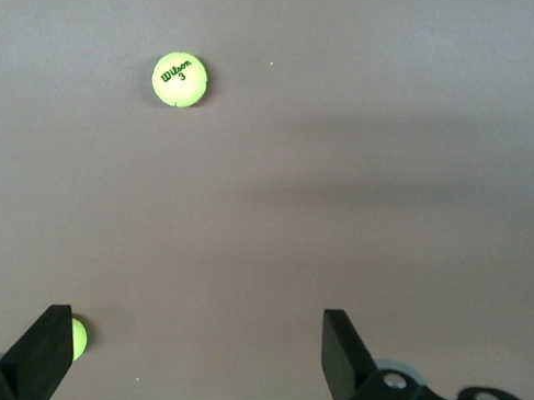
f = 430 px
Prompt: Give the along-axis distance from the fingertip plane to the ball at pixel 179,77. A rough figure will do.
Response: Close to 0.37 meters.

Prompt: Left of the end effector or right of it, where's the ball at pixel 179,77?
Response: From what I can see, left.

